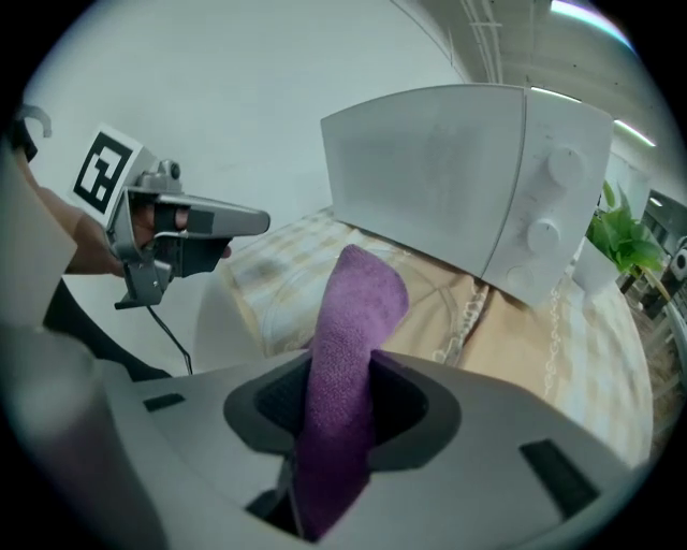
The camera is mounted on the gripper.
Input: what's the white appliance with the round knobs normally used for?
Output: it looks like a microwave, which is normally used for heating up food.
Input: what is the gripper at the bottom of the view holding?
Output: it's holding a purple cloth.
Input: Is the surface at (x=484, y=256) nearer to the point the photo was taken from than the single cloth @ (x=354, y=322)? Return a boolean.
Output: False
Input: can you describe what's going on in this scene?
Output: a white appliance with round knobs sits on a table with a checked cover, seen through a wide fisheye lens. on the left, someone's hand is on a grey gripper device with a black and white marker on it, and another gripper is in the foreground. there's a green potted plant off to the right.
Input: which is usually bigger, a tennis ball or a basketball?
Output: a basketball is a lot bigger than a tennis ball.
